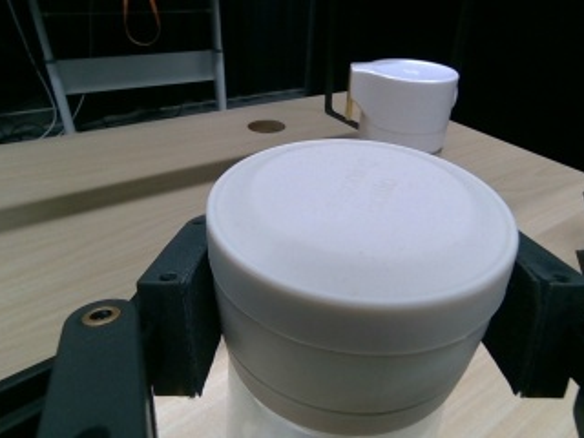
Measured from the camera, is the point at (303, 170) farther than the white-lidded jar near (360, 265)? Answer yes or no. Yes
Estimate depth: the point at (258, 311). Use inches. Roughly 2.5 in
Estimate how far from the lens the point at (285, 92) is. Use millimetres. Roughly 2552 mm
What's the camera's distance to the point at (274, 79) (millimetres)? Roughly 2464 mm
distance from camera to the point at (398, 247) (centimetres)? Roughly 6.6 cm
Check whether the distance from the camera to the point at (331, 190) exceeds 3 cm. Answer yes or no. Yes
